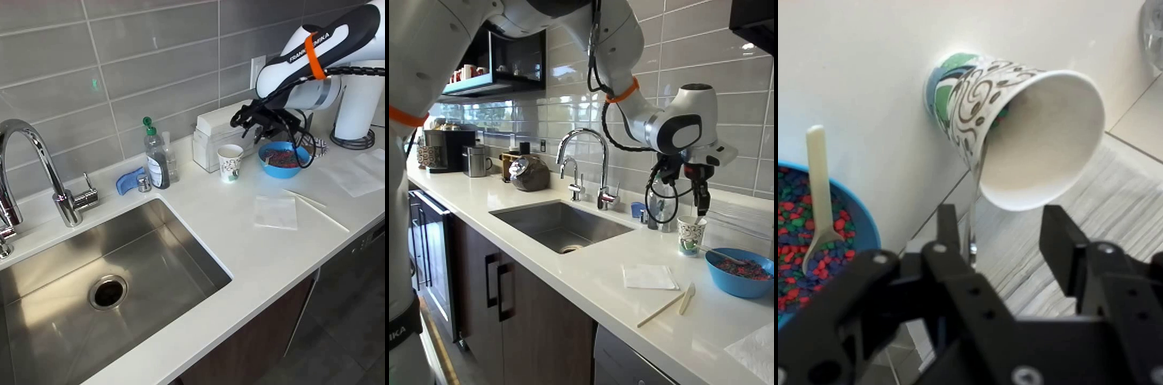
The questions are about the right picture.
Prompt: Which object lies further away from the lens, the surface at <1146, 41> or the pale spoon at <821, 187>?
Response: The surface at <1146, 41>.

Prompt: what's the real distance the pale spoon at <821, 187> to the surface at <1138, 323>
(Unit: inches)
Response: 7.2 inches.

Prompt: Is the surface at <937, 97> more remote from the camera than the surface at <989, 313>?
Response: Yep.

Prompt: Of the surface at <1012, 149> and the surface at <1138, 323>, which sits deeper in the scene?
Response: The surface at <1012, 149>.

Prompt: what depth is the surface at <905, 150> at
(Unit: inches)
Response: 12.5 inches.

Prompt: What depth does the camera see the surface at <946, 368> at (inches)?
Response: 3.2 inches.

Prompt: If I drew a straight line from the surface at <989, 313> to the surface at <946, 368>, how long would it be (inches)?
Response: 0.6 inches.

